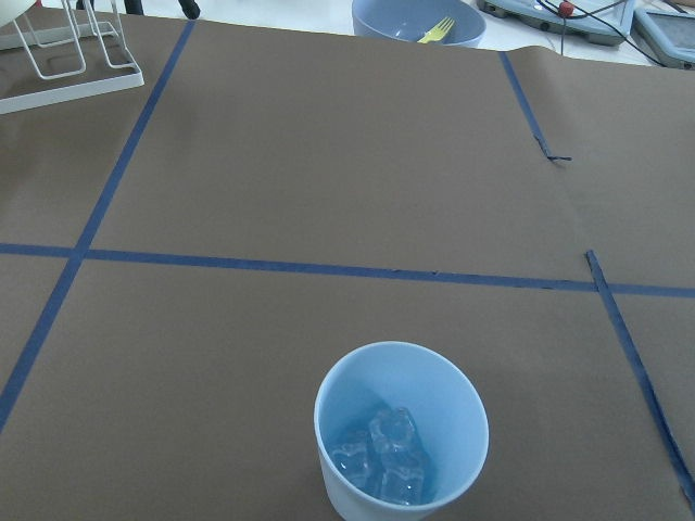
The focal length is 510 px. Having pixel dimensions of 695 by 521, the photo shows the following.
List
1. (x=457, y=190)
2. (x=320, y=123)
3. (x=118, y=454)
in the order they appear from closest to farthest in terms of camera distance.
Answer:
(x=118, y=454) → (x=457, y=190) → (x=320, y=123)

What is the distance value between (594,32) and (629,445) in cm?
87.4

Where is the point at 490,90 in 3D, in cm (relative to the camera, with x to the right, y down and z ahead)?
(16.6, -20.2, 58.9)

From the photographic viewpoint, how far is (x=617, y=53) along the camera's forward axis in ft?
3.067

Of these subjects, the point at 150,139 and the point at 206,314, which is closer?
the point at 206,314

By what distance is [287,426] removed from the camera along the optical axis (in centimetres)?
30.1

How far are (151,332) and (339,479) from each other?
0.616ft

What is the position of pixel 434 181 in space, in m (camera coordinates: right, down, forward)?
(0.081, -0.076, 0.468)

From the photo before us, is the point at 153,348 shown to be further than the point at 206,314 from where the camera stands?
No

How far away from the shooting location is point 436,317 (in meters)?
0.365

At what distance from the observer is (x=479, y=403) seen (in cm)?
22.6

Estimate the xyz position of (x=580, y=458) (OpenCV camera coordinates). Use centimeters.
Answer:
(14.0, 11.8, 30.5)

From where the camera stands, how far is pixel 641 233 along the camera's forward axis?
17.62 inches

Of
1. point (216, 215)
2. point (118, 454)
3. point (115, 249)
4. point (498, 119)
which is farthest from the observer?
point (498, 119)

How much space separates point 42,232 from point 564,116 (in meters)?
0.528

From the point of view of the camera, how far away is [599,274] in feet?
1.345

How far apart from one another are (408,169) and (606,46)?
715 mm

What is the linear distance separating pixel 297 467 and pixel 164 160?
299 millimetres

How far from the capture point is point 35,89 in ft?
1.646

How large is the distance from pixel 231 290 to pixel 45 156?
225mm

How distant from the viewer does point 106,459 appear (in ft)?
0.914

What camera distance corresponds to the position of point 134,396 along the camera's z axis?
304 millimetres
